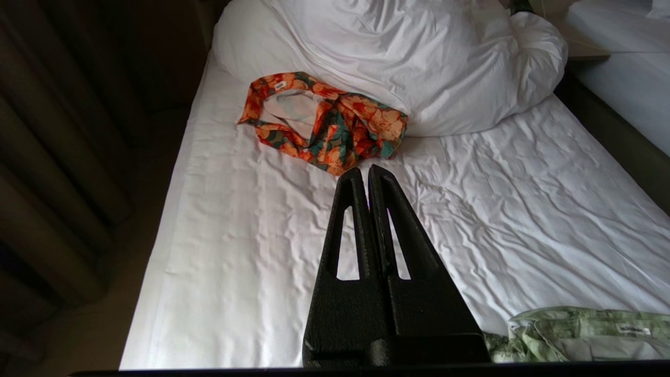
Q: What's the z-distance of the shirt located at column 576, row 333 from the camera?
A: 567 mm.
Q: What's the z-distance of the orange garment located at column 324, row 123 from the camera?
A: 819 mm.
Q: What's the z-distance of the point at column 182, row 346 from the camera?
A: 564 mm.
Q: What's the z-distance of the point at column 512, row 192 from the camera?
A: 801 mm.
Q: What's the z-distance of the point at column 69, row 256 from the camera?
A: 1056 mm.
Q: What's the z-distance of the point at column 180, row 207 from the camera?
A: 760 mm.
